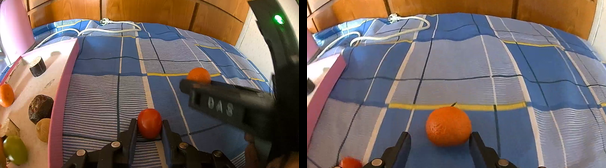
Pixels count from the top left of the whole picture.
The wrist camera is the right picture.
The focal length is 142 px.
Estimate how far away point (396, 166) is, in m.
0.073
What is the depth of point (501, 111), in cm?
14.0
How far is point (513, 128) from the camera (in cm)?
12.5
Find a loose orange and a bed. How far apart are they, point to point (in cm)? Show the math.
Loose orange: at (448, 129), depth ~ 10.2 cm
Bed: at (524, 79), depth ~ 16.2 cm
Difference in the image plane ~ 11.4 cm
Depth difference = 16.2 - 10.2 = 6.0 cm
Straight-line distance = sqrt(difference in the image plane**2 + depth difference**2) = sqrt(11.4**2 + 6.0**2) = 12.9 cm
